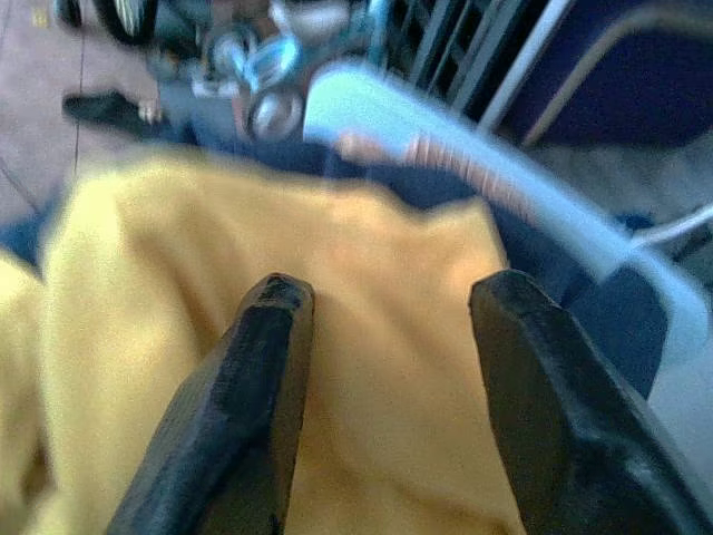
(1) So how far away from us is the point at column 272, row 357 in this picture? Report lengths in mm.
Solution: 65 mm
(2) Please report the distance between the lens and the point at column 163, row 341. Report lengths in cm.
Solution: 8.4 cm
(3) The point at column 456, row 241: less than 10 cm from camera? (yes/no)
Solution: No
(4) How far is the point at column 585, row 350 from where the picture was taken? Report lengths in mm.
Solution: 65 mm
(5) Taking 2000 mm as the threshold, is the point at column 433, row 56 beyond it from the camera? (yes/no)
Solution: No
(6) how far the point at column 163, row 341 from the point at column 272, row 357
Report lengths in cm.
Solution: 3.1 cm
